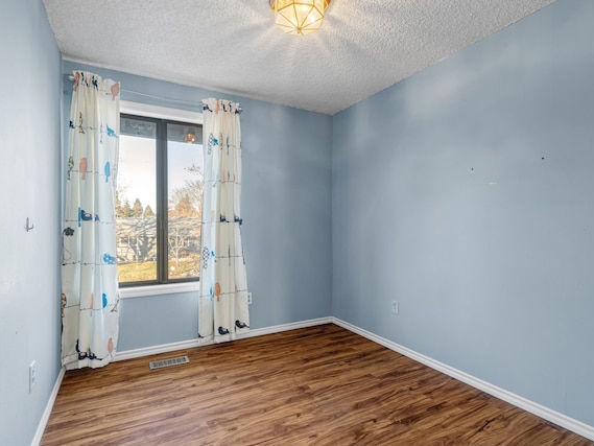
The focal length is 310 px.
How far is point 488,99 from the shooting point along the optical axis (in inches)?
93.7

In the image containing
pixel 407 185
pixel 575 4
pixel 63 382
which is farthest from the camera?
pixel 407 185

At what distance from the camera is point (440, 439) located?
5.98ft

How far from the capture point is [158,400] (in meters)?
2.13

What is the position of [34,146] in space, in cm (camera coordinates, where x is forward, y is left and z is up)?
(169, 150, 44)

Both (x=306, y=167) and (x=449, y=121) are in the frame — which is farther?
(x=306, y=167)

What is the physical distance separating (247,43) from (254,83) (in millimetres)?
678

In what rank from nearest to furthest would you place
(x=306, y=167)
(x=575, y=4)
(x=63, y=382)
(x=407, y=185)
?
(x=575, y=4) → (x=63, y=382) → (x=407, y=185) → (x=306, y=167)

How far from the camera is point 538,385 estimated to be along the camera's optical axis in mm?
2081

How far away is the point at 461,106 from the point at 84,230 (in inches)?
128

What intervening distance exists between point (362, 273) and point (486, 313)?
1323 millimetres

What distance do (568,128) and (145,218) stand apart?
11.0 feet

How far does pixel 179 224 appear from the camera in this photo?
123 inches

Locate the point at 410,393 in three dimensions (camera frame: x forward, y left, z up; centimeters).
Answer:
(230, -83, -125)

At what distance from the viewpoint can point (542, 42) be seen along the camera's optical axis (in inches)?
82.6

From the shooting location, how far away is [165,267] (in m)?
3.04

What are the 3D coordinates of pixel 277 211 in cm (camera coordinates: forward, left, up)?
(357, 24, 13)

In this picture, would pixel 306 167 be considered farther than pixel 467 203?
Yes

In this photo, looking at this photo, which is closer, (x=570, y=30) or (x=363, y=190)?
(x=570, y=30)

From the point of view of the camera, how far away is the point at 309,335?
3432mm

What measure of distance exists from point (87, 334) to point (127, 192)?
4.25 feet

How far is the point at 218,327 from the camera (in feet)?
10.1

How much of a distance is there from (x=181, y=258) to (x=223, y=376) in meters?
1.26
